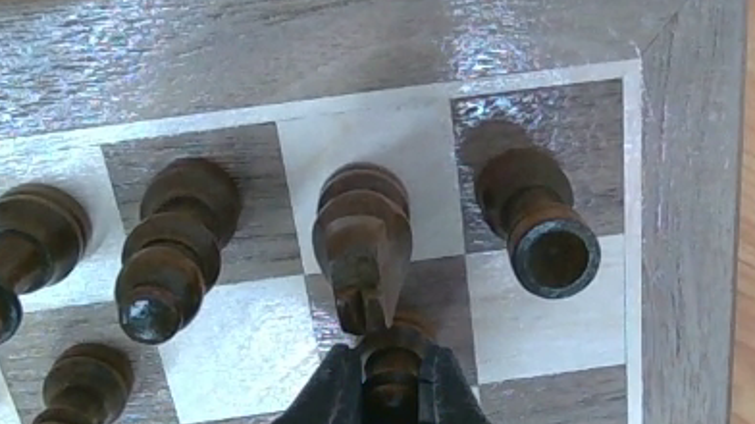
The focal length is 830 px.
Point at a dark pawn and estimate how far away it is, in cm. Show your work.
Position in the image: (180, 239)
Opposite edges: (132, 235), (220, 269)
Apparent span = √((220 - 132)² + (269 - 235)²) = 94 px
Real span ≈ 1.4 cm
Distance from the camera = focal length × real span / apparent span = 830 × 1.4 / 94 = 12.4 cm
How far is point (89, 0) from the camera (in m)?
0.13
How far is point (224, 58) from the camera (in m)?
0.14
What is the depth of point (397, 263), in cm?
13.4
